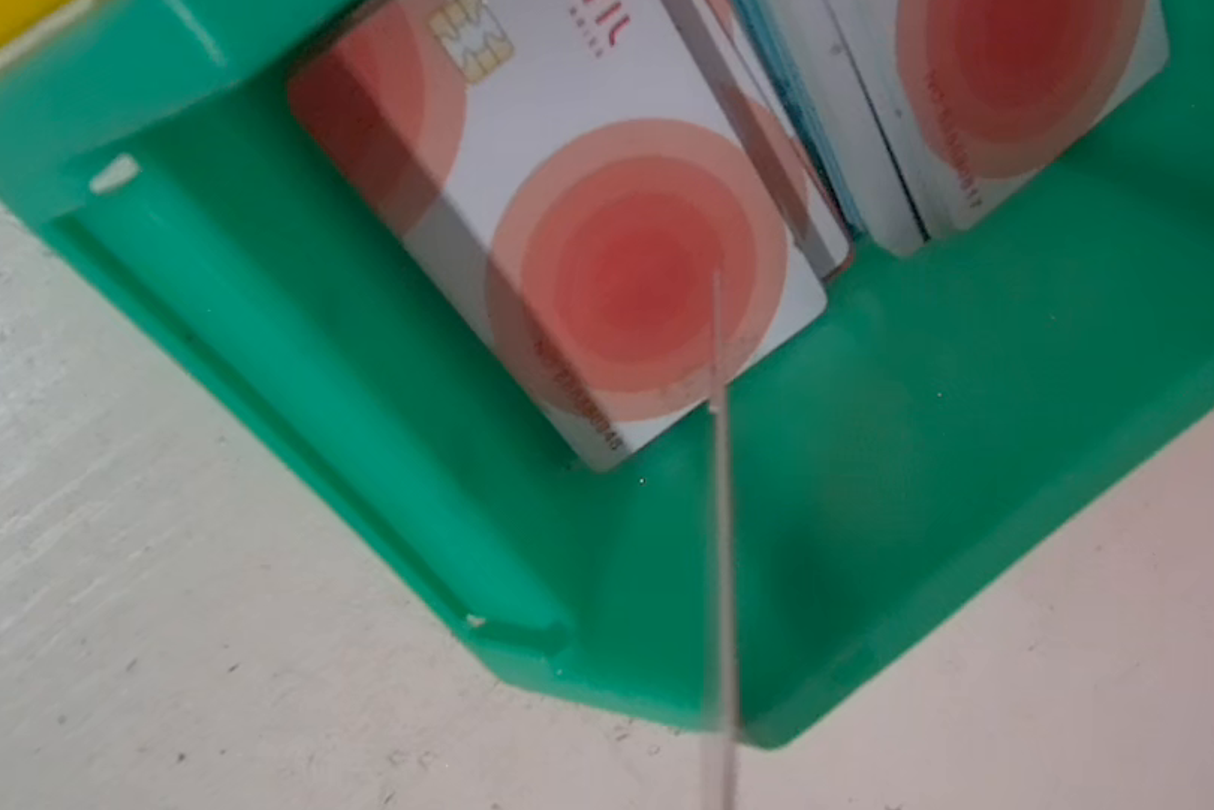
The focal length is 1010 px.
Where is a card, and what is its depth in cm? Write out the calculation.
Position in the image: (506, 101)
Opposite edges: (436, 282), (705, 75)
Apparent span = √((705 - 436)² + (282 - 75)²) = 339 px
Physical span ≈ 5.4 cm
Depth = focal length × physical span / apparent span = 1010 × 5.4 / 339 = 16.1 cm
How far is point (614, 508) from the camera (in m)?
0.187
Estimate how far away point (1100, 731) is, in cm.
31.3
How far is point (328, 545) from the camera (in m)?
0.198
